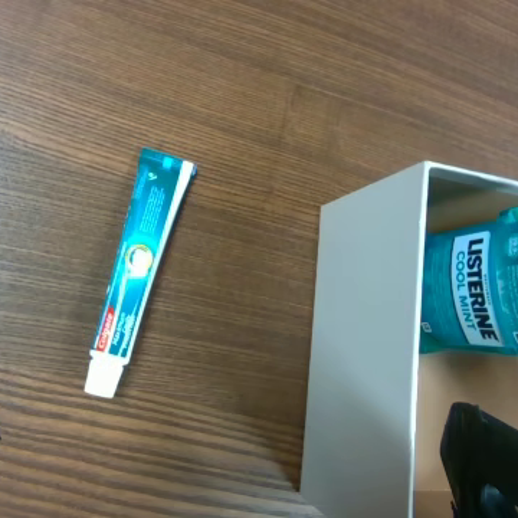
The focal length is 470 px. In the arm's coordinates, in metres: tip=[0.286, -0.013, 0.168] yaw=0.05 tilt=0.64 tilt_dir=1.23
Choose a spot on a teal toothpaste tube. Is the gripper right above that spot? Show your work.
Teal toothpaste tube: pixel (164, 171)
Going straight down, the gripper lands at: (133, 359)
Offset right in the image ≈ 0.013 m
Offset up in the image ≈ 0.109 m
Image right, in the arm's axes = (cos(yaw), sin(yaw)) = (cos(0.05), sin(0.05)) = (0.999, 0.050)
Image up, in the arm's axes = (-sin(yaw), cos(yaw)) = (-0.050, 0.999)
Move = offset right · image right + offset up · image up = 0.013 · (0.999, 0.050) + 0.109 · (-0.050, 0.999) = (0.008, 0.110) m
Goal = tip + move = (0.286, -0.013) + (0.008, 0.110) = (0.294, 0.097) m
Distance to move = √(0.008² + 0.110²) = 0.110 m
Lined up (within 0.02 m)? 0.110 ≥ 0.02, so no
